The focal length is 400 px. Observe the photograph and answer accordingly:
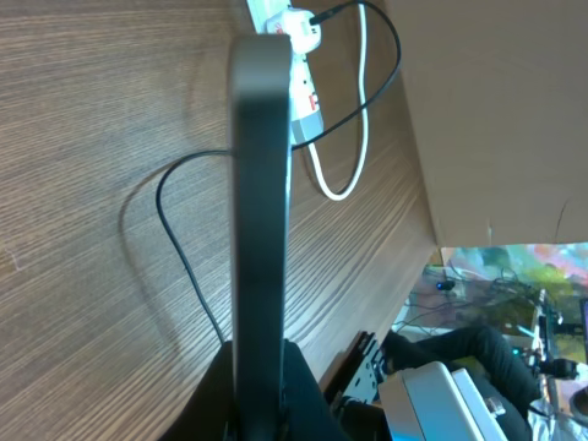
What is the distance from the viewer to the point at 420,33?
2.445 feet

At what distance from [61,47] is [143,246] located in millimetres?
168

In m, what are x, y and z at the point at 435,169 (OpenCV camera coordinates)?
(0.292, -0.106, 0.853)

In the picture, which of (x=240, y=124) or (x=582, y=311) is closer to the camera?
(x=240, y=124)

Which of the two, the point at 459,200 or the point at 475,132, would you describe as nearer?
the point at 475,132

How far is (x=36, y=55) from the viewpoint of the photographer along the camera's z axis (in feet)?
0.890

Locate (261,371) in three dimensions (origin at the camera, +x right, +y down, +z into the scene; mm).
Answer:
(-5, 25, 66)

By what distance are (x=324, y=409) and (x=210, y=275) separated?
0.340m

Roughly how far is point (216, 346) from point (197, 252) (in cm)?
9.6

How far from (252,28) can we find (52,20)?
0.235 meters

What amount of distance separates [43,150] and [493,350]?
174.0 cm

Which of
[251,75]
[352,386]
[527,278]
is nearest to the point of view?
[251,75]

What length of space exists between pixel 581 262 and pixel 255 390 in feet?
8.299

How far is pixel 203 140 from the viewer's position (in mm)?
394

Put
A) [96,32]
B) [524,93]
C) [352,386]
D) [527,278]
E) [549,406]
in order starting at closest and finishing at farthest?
1. [96,32]
2. [352,386]
3. [524,93]
4. [549,406]
5. [527,278]

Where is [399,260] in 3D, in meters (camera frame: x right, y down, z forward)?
(0.195, 0.074, 0.758)

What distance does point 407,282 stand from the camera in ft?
2.557

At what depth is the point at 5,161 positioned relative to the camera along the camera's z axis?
0.252 meters

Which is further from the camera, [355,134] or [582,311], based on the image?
[582,311]

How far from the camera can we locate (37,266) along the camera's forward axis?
0.867 ft

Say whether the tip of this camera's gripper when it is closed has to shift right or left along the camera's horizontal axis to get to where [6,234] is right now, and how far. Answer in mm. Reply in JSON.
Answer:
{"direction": "left", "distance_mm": 184}

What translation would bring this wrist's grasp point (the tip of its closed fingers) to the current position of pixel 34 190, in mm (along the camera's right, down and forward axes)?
(-175, -55, 171)

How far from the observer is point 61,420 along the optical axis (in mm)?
272

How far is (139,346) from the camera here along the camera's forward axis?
324 mm

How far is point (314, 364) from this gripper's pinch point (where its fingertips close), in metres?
0.457

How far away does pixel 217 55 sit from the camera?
1.360 feet

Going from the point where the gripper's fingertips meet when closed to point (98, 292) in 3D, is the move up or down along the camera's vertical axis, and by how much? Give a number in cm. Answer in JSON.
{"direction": "down", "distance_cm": 2.2}
